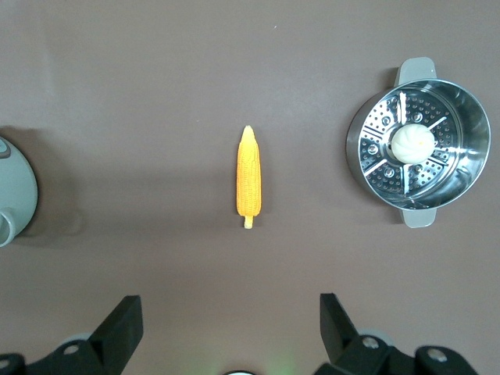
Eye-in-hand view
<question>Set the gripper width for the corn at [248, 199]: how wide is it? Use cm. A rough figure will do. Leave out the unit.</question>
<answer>5</answer>
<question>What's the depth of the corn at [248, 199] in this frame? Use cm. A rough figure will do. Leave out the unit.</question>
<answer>60</answer>
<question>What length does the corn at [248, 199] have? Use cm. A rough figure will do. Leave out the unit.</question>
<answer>21</answer>
